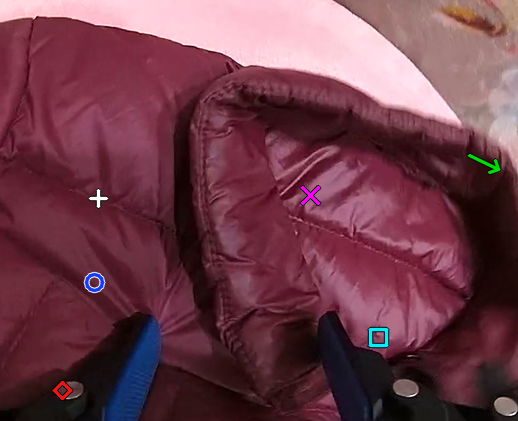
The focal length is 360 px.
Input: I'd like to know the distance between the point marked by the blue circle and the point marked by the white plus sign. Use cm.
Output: about 2.7 centimeters
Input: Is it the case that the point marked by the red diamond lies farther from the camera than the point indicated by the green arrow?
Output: no
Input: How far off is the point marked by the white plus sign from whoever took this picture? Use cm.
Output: about 10.6 centimeters
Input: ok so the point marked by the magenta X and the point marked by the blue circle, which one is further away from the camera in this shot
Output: the point marked by the magenta X
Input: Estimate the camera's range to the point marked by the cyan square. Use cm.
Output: about 15.4 centimeters
